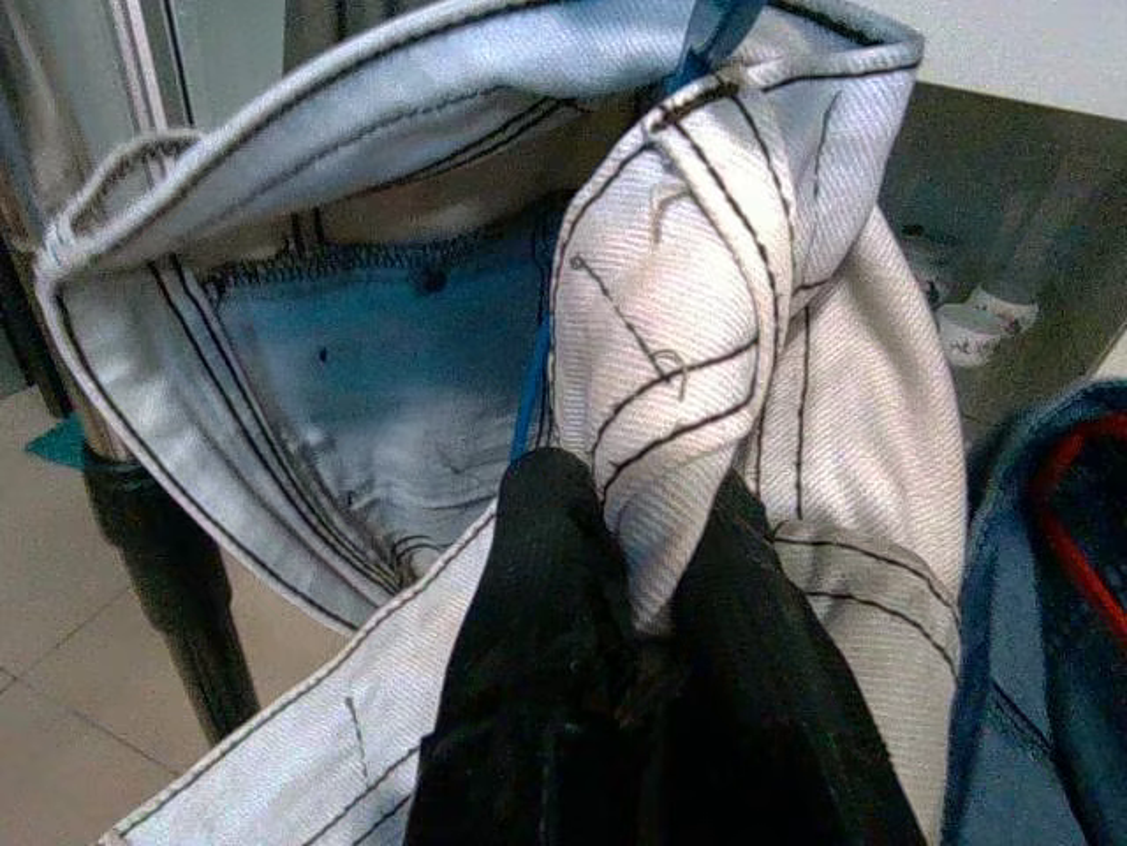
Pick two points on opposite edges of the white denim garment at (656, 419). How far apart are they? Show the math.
Physical span ~ 15.4 cm
Endpoints: (113, 425), (954, 416)
Span in pixels = sqrt((954 - 113)**2 + (425 - 416)**2) = 841 px
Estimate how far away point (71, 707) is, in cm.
85.4
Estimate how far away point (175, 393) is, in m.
0.146
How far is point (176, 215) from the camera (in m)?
0.104
